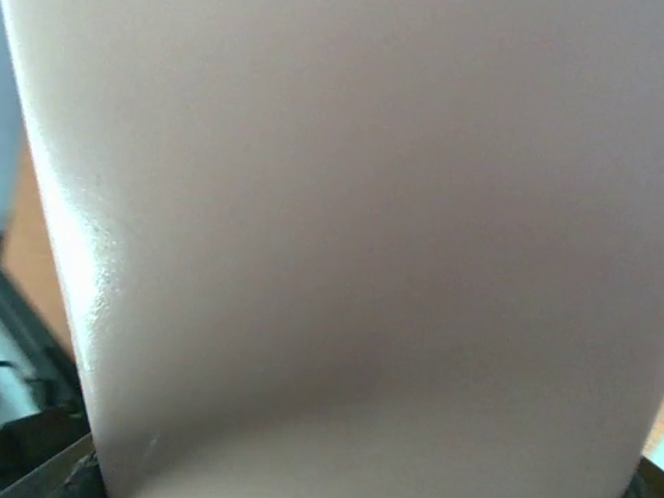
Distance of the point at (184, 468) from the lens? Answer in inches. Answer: That's 3 in.
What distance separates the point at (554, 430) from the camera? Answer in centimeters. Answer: Looks like 6 cm.
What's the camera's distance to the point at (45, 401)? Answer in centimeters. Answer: Close to 57 cm.
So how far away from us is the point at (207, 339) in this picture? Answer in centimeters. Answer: That's 6 cm.
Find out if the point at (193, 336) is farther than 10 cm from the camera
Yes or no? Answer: no
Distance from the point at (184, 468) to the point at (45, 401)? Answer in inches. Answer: About 23 in, straight-line.
